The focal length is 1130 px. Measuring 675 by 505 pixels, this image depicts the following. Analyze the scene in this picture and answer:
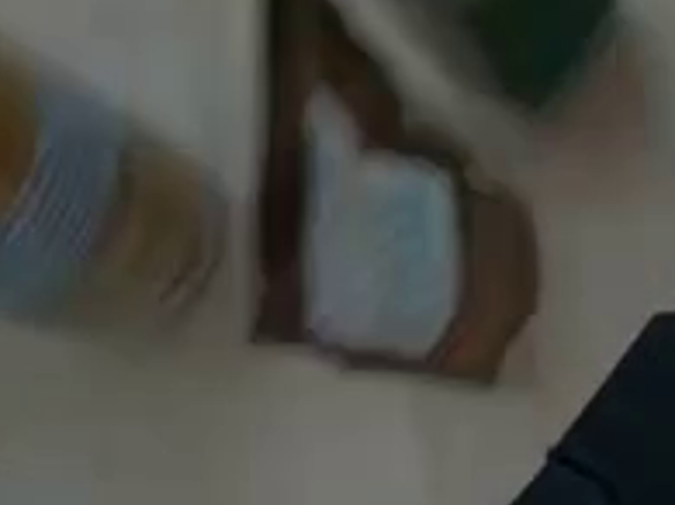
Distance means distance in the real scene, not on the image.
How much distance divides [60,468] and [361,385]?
8.2 centimetres

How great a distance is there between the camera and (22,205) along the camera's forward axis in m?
0.243

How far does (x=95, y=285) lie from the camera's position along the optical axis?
279mm

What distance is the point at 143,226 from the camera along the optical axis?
283mm

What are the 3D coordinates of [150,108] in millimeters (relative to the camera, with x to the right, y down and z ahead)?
(-50, -41, 334)

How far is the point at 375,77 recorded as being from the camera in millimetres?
233

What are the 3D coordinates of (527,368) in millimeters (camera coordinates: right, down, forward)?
(47, 29, 278)

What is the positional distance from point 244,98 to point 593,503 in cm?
26.8

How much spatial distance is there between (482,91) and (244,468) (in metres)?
0.114

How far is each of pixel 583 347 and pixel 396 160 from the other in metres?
0.077

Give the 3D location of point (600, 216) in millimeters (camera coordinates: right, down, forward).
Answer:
(67, -9, 280)

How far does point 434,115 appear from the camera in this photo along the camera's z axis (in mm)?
303

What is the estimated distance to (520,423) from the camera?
27.6 cm

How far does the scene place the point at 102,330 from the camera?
0.308m

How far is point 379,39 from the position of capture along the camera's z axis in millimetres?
315

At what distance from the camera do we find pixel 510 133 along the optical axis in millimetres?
294
